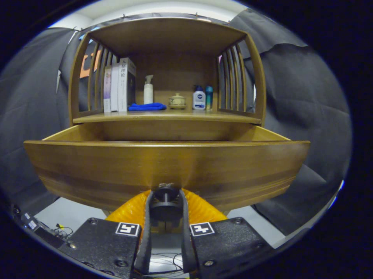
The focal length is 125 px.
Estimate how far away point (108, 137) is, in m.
0.41
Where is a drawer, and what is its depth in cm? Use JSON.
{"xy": [80, 133], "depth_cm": 28.0}
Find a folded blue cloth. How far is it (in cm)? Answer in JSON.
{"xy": [146, 106], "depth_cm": 46.1}
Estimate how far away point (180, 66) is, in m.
0.52
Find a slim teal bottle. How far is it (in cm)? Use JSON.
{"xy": [209, 97], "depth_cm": 55.5}
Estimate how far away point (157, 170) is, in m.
0.13
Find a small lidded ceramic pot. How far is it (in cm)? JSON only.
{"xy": [177, 100], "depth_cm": 51.4}
